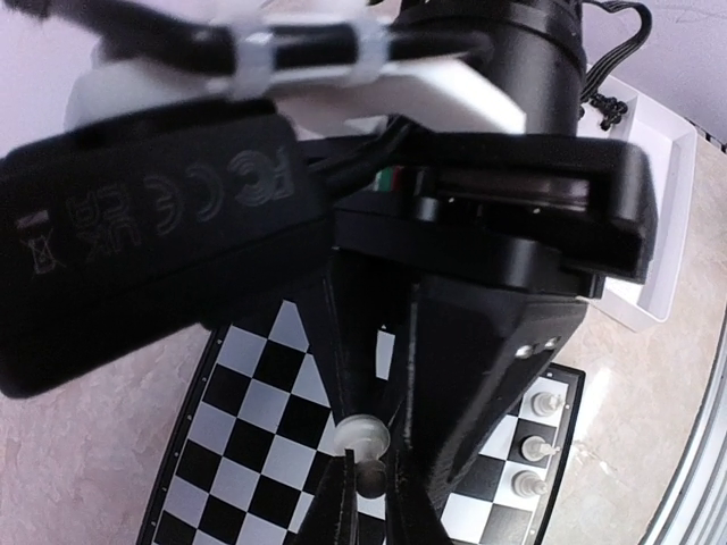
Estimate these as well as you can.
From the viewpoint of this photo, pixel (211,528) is 9.3 in away.
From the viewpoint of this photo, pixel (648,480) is 9.4 in away.
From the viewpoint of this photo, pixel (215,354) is 11.3 in away.
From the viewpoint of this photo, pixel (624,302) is 10.5 in away.
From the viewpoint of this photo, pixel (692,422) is 9.9 in away.
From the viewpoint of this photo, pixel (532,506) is 9.1 in away.
